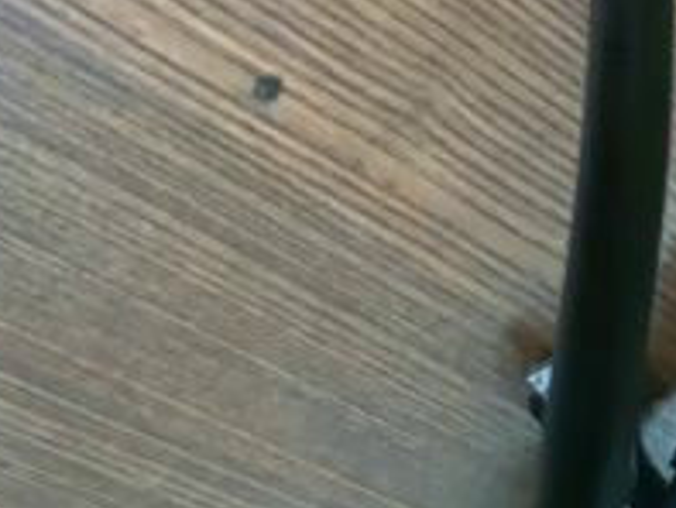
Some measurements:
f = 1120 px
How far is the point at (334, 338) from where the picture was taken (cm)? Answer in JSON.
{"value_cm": 21.4}

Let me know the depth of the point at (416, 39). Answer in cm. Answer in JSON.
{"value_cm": 19.4}

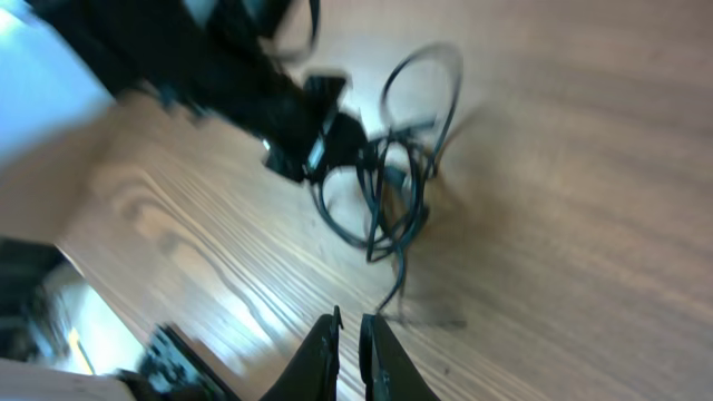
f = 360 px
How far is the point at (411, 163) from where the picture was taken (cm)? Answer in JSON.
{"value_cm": 44.8}

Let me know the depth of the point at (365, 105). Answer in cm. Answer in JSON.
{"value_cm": 50.2}

